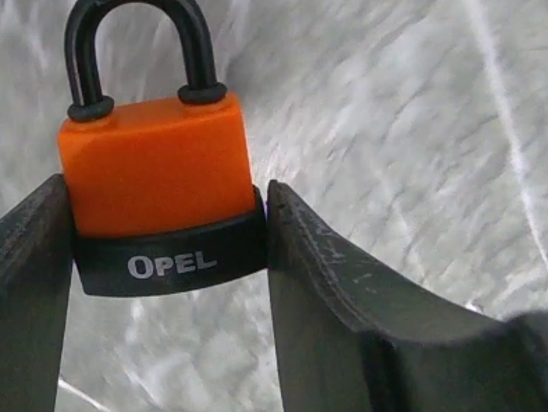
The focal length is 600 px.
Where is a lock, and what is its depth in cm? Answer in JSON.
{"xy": [167, 206], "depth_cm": 13.5}
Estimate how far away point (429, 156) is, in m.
0.185
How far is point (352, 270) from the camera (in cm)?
8.9
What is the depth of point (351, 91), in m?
0.176
